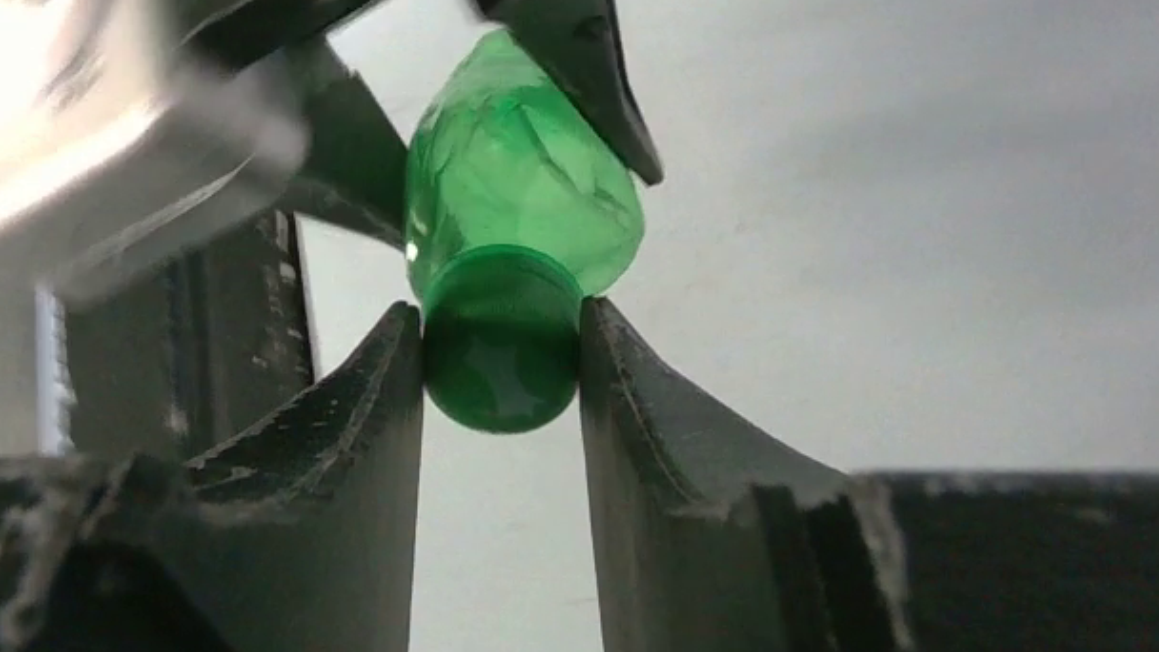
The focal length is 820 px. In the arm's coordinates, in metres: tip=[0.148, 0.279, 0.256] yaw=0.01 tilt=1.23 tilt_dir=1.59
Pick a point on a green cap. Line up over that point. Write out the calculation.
Green cap: at (502, 298)
Spot straight below the gripper: (522, 432)
Gap right in the image: about 0.001 m
Gap up in the image: about 0.000 m
Image right, in the arm's axes = (cos(yaw), sin(yaw)) = (cos(0.01), sin(0.01)) = (1.000, 0.010)
Image up, in the arm's axes = (-sin(yaw), cos(yaw)) = (-0.010, 1.000)
Move = gap right * image right + gap up * image up = 0.001 * (1.000, 0.010) + 0.000 * (-0.010, 1.000) = (0.001, 0.000) m
New position = tip + move = (0.148, 0.279) + (0.001, 0.000) = (0.149, 0.279) m
Length of the move = sqrt(0.001^2 + 0.000^2) = 0.001 m
Lined up before the move (within 0.02 m)? 0.001 < 0.02, so yes
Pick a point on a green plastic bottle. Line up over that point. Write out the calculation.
Green plastic bottle: at (502, 151)
Spot straight below the gripper: (522, 432)
Gap right in the image: about -0.001 m
Gap up in the image: about 0.041 m
Image right, in the arm's axes = (cos(yaw), sin(yaw)) = (cos(0.01), sin(0.01)) = (1.000, 0.010)
Image up, in the arm's axes = (-sin(yaw), cos(yaw)) = (-0.010, 1.000)
Move = gap right * image right + gap up * image up = -0.001 * (1.000, 0.010) + 0.041 * (-0.010, 1.000) = (-0.001, 0.041) m
New position = tip + move = (0.148, 0.279) + (-0.001, 0.041) = (0.147, 0.320) m
Length of the move = sqrt((-0.001)^2 + 0.041^2) = 0.041 m
Lined up before the move (within 0.02 m)? 0.041 >= 0.02, so no
